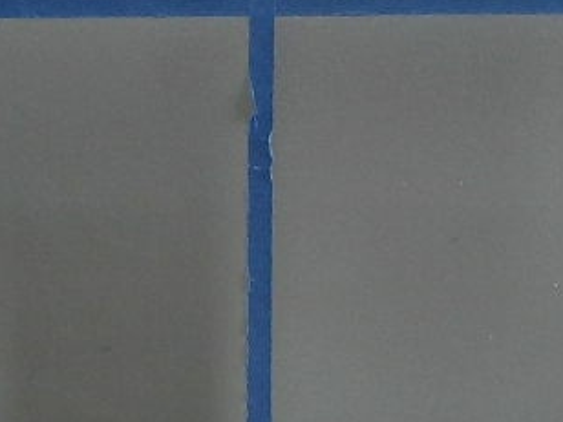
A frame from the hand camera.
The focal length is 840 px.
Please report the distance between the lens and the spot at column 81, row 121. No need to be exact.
Approximately 34 cm
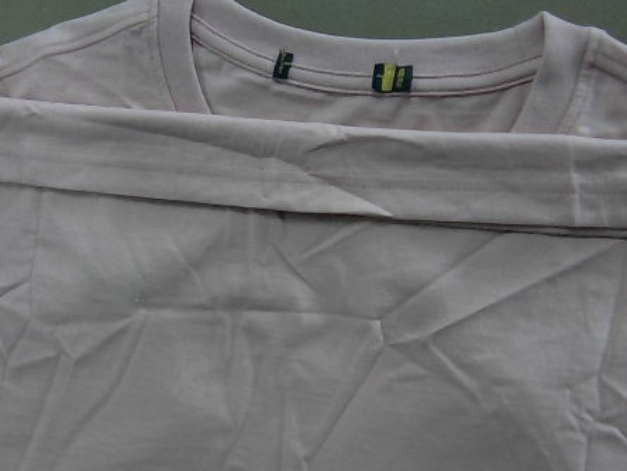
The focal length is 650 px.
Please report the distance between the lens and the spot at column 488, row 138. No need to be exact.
Approximately 28 cm
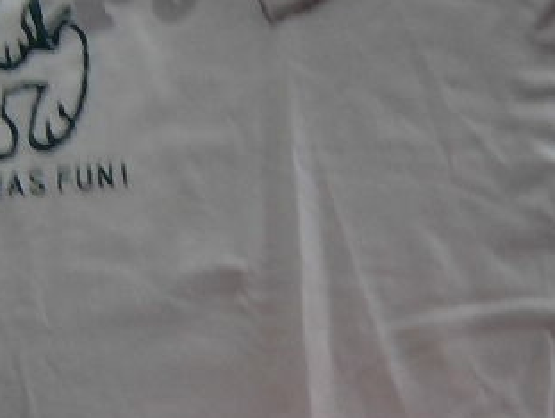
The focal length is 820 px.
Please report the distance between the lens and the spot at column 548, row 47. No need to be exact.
Approximately 29 cm
